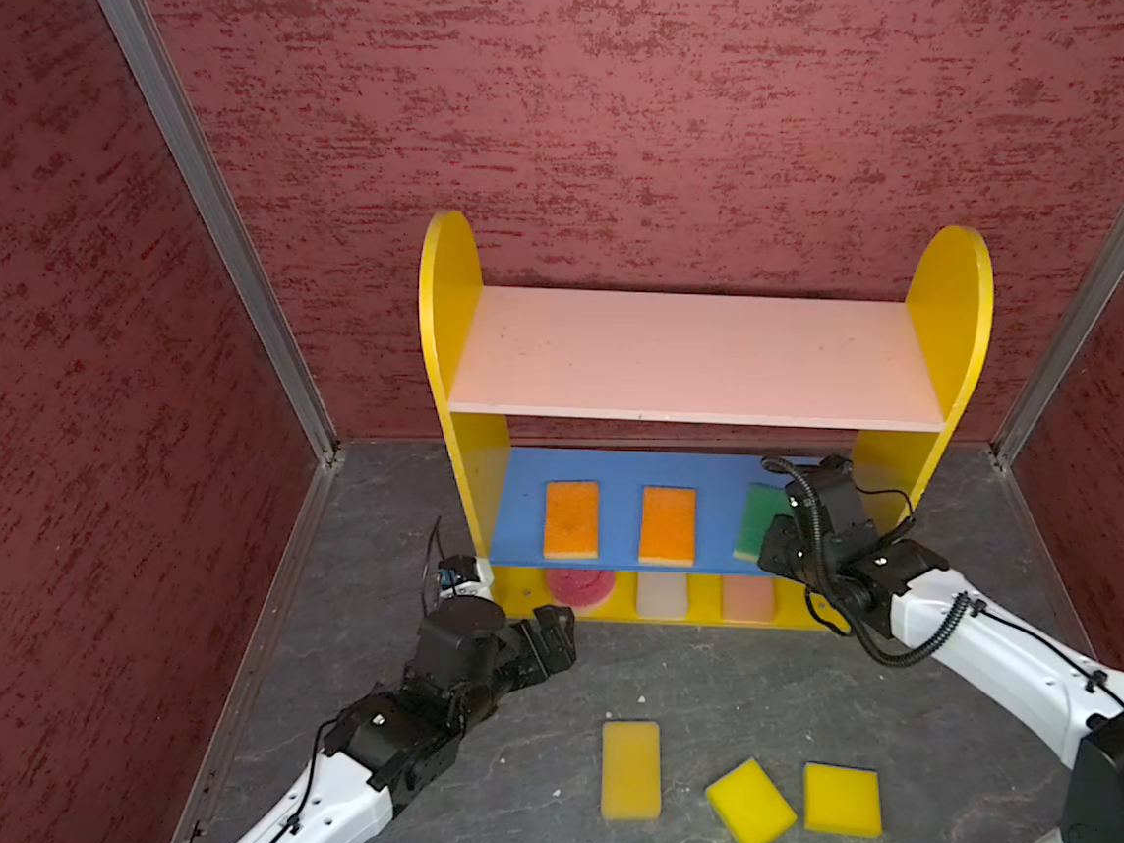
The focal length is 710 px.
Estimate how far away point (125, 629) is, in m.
0.785
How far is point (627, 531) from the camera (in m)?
0.924
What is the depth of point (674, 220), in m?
0.950
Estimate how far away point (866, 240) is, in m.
0.974
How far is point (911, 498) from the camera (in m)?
0.773
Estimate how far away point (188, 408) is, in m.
0.896
